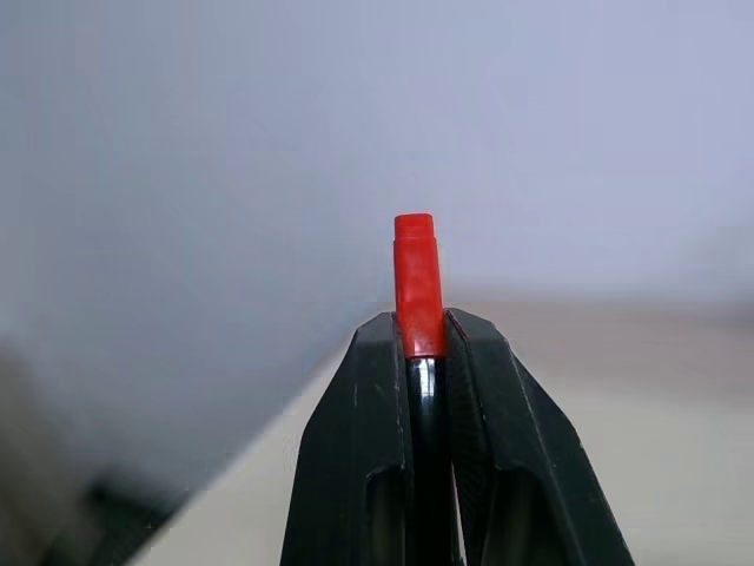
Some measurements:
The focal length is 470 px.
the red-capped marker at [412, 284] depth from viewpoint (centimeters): 10
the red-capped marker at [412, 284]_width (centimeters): 1
